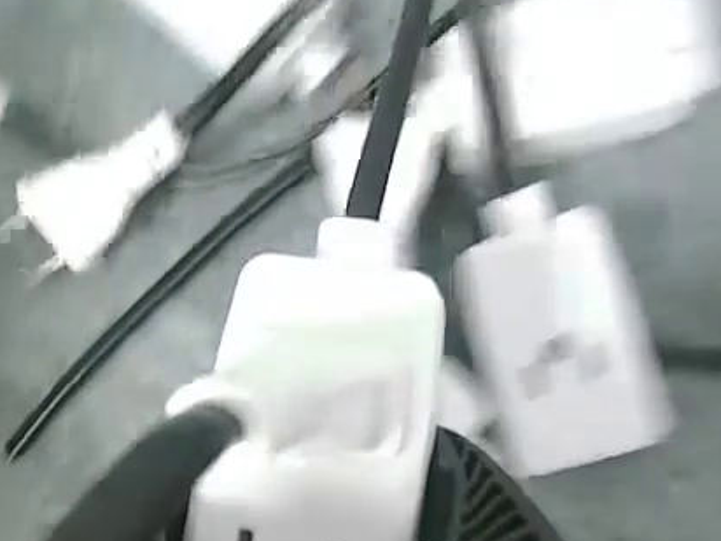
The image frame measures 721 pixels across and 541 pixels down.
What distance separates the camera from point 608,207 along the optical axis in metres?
0.19

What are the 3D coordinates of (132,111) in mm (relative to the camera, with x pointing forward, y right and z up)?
(205, -59, 41)

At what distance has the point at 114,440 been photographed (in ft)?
0.64

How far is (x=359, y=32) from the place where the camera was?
201 millimetres

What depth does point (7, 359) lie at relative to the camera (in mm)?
201

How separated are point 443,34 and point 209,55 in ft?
0.18

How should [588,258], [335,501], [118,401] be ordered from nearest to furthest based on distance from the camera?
[335,501], [588,258], [118,401]

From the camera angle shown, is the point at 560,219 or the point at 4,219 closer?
the point at 560,219

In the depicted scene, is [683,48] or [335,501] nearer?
[335,501]

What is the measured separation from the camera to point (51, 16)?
211 mm

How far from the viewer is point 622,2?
17.3 cm

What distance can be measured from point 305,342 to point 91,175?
0.11 m

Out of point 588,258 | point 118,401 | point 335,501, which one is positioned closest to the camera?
point 335,501

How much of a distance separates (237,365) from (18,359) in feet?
0.39

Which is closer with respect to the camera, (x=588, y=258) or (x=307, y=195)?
(x=588, y=258)

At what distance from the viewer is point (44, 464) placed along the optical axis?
0.643ft

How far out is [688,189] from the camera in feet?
0.61

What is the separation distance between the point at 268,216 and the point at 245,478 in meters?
0.11

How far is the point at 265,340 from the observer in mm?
107

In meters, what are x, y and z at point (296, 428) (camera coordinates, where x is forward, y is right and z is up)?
(0.102, -0.008, -0.021)

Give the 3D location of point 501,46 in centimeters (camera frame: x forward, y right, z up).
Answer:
(17.8, 3.1, 4.9)

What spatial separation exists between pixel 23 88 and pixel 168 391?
88mm
